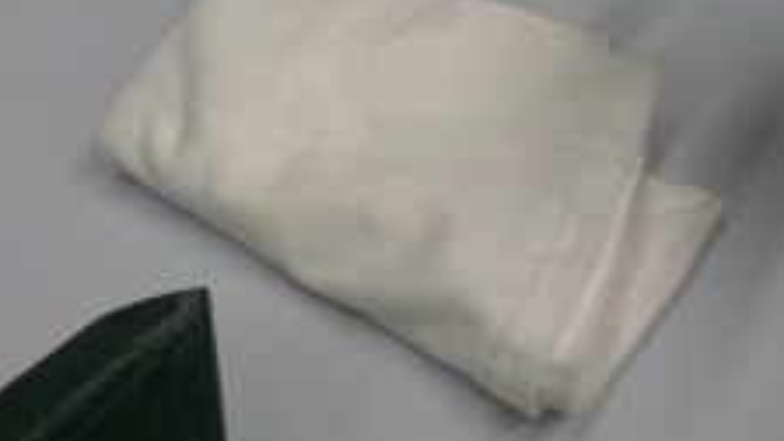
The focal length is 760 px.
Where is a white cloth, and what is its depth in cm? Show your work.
Location: (379, 120)
Endpoints: (187, 6), (675, 289)
Apparent size = √((675 − 187)² + (289 − 6)²) = 564 px
Physical size ≈ 19.9 cm
Depth = focal length × physical size ÷ apparent size = 760 × 19.9 ÷ 564 = 26.8 cm
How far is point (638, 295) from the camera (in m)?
0.26
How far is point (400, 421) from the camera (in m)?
0.23
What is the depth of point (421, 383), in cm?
23.3
